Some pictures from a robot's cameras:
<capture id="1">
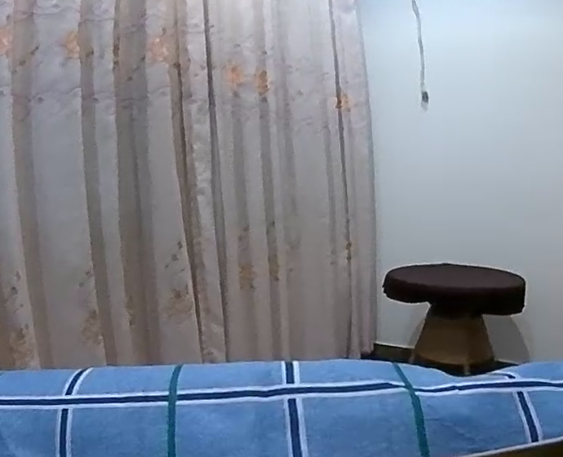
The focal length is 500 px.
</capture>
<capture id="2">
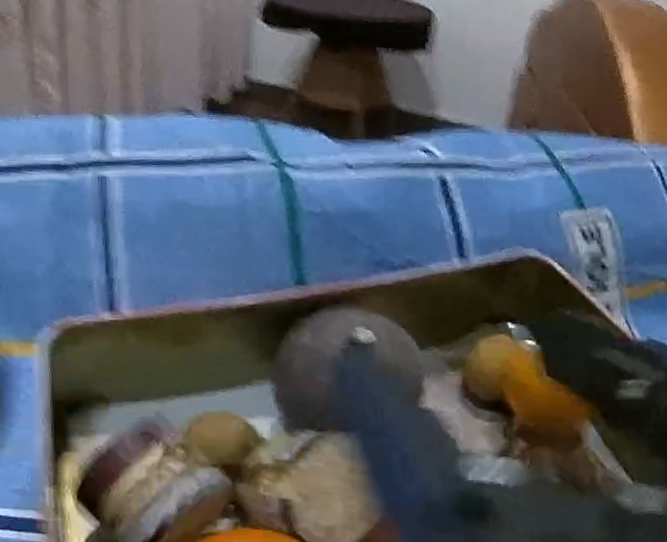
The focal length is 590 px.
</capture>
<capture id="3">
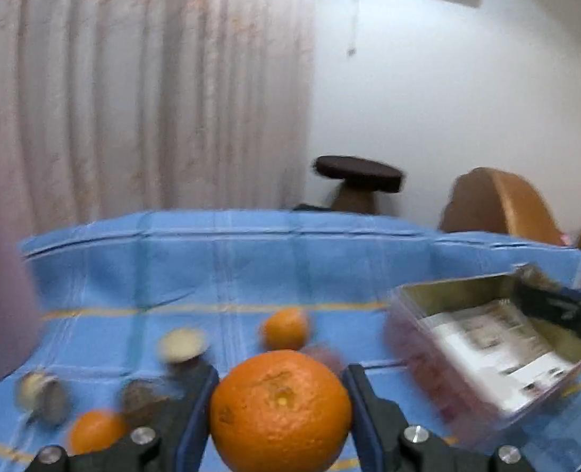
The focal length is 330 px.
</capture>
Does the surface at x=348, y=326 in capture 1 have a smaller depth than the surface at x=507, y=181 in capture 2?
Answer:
Nope.
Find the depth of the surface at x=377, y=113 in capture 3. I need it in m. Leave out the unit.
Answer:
2.32
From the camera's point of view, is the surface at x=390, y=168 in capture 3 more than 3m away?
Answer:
Nope.
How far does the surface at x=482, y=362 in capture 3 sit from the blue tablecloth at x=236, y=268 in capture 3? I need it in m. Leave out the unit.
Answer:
0.25
